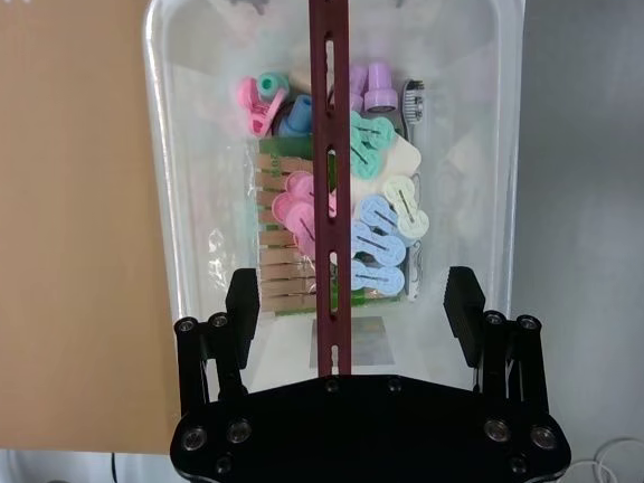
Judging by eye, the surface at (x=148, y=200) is 17.3 inches from the camera.
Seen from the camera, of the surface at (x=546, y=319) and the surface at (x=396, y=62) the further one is the surface at (x=546, y=319).
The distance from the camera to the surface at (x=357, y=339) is 13.9 inches.
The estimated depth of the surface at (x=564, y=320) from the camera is 38.8 inches.
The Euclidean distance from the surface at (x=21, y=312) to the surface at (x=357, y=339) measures 14.7 inches.
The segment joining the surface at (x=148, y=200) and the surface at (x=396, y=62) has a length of 10.7 inches.
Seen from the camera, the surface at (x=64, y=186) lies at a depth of 17.3 inches.
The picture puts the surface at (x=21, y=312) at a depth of 18.6 inches.
